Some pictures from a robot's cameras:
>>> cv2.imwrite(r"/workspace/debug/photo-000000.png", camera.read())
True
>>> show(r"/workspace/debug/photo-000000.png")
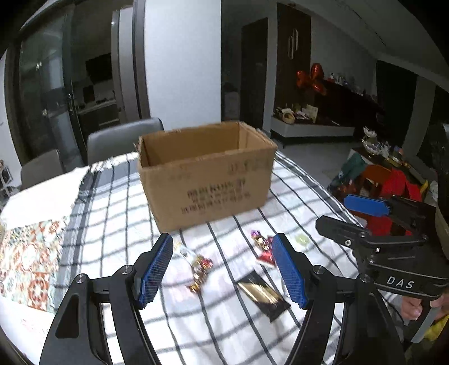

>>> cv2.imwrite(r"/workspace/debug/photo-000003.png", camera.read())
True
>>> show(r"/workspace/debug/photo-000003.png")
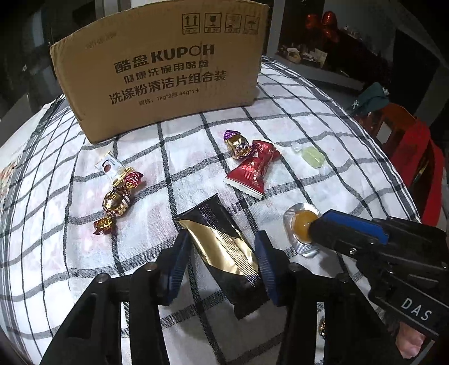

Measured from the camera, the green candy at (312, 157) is 17 cm away.
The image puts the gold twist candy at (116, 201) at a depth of 12 cm.
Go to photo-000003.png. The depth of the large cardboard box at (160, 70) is 14 cm.
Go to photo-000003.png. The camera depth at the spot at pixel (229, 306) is 10 cm.
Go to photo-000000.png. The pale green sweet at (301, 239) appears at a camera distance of 31 cm.
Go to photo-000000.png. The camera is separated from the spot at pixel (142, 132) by 64 cm.
